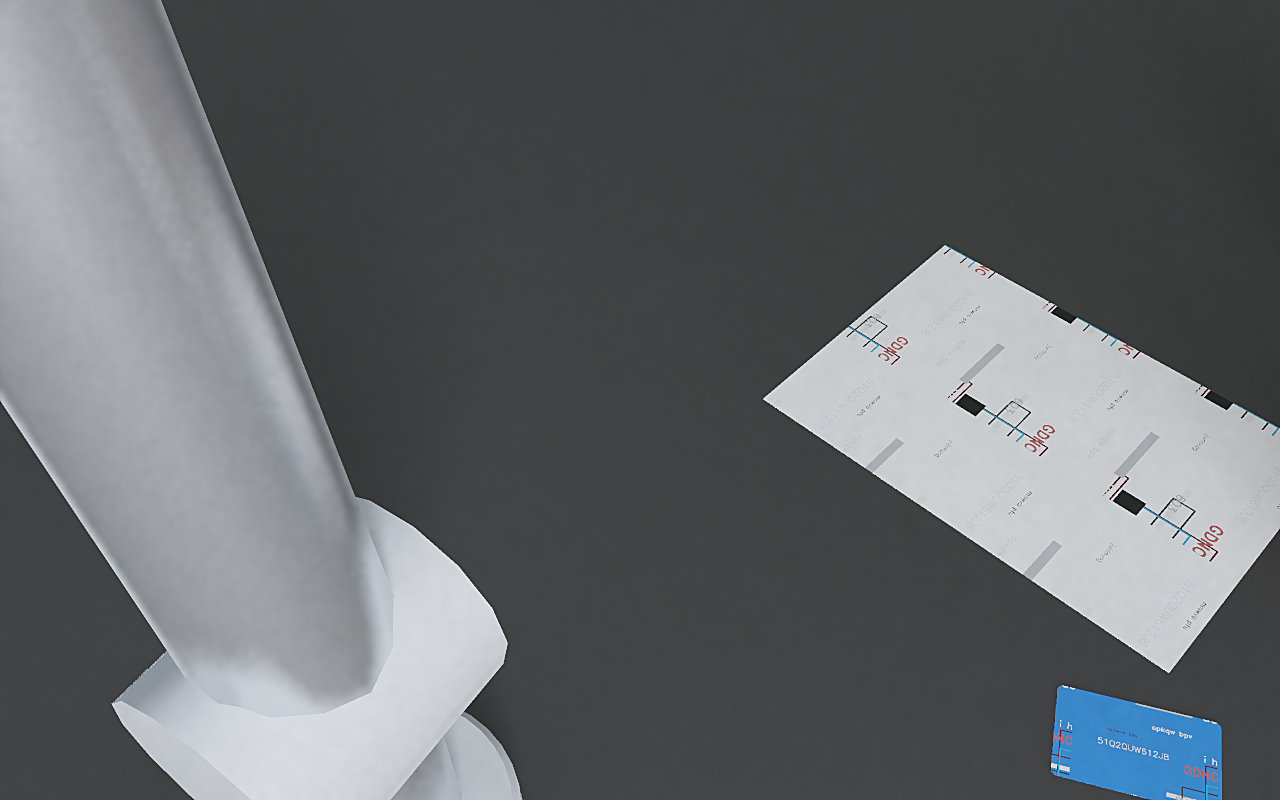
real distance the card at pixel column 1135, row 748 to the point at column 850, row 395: 11.1 inches
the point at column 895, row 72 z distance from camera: 42.1 inches
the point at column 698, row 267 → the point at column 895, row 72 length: 11.9 inches
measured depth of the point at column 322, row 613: 16.3 inches
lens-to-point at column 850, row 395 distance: 32.5 inches
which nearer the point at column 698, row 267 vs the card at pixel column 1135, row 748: the card at pixel column 1135, row 748
